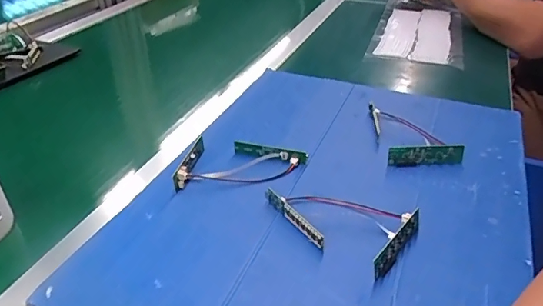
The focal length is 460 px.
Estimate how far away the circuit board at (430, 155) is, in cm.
50.1
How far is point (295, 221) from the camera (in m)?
0.417
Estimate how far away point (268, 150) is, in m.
0.504
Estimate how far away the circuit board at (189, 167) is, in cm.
49.0
